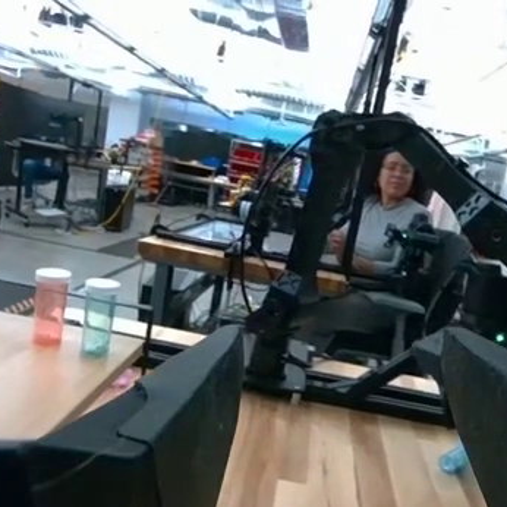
Measured left/right from the fingertips, the pink bottle sits two hundred twenty-six millimetres left.
Projected onto the approach axis, the distance from the fingertips to the pink bottle comes to two hundred seventy-two millimetres.
